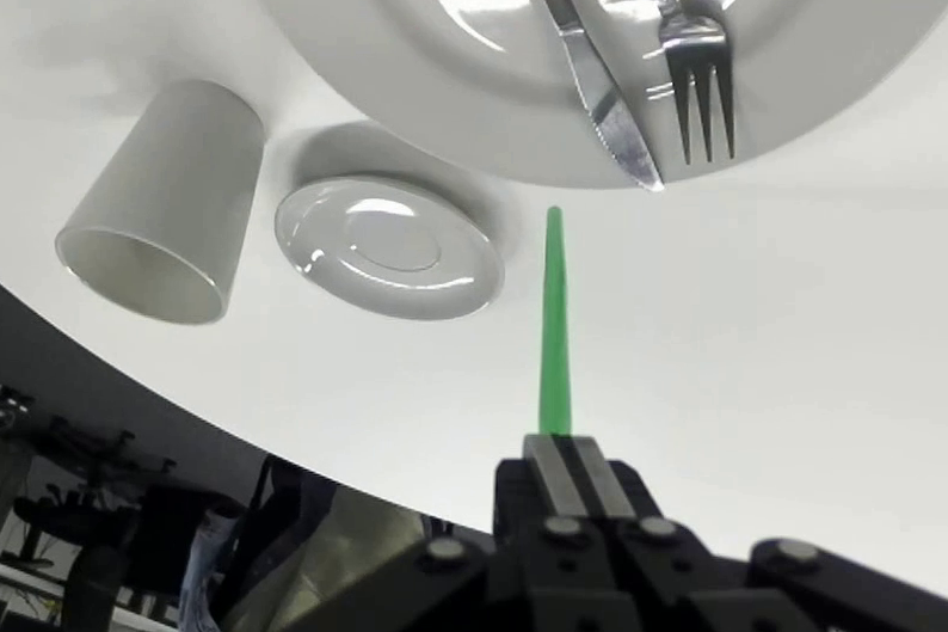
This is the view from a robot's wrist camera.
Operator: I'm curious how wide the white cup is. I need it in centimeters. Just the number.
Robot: 7.3
